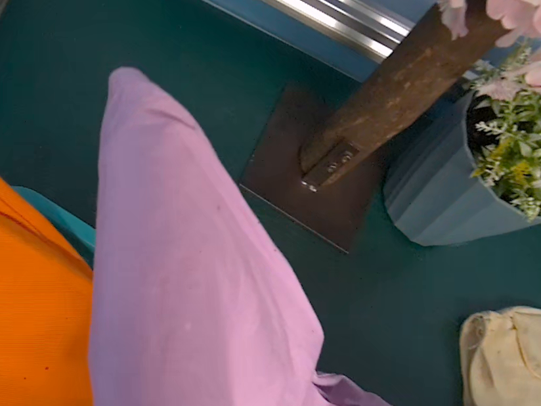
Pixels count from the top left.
the spot at pixel (55, 225) or the spot at pixel (126, 55) farther away = spot at pixel (126, 55)
depth of the spot at pixel (439, 399) (inches) = 20.7
closer: the spot at pixel (236, 77) or the spot at pixel (454, 44) = spot at pixel (454, 44)
the spot at pixel (358, 186) observed depth (inches) = 21.9
